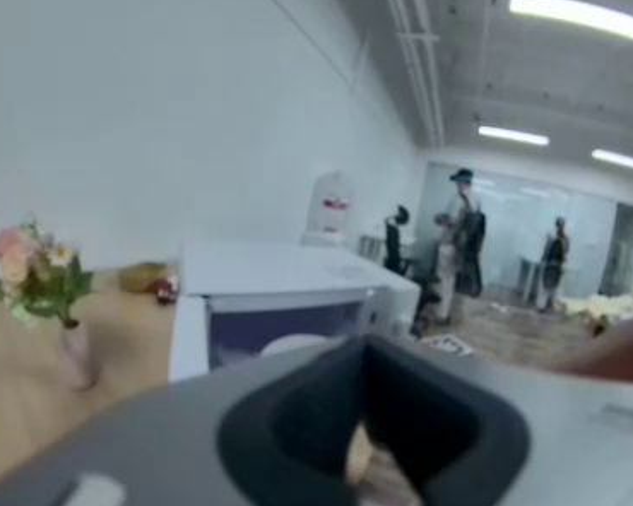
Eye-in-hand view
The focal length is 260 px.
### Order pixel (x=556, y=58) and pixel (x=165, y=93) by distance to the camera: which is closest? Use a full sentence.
Of pixel (x=556, y=58) and pixel (x=165, y=93), the shallower in depth is pixel (x=165, y=93).

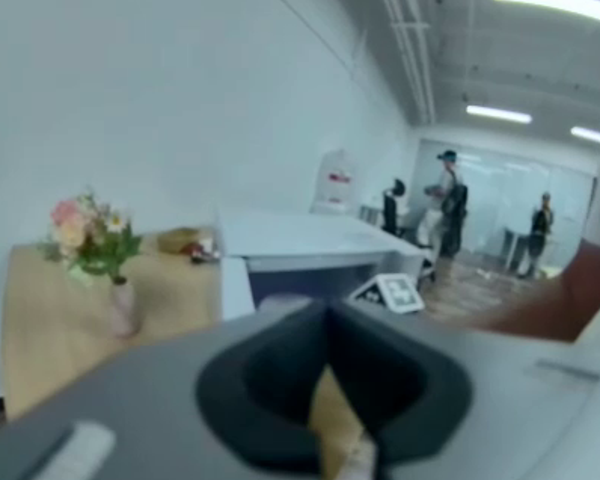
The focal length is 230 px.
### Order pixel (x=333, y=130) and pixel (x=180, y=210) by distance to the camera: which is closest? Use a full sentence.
Of pixel (x=333, y=130) and pixel (x=180, y=210), the shallower in depth is pixel (x=180, y=210).

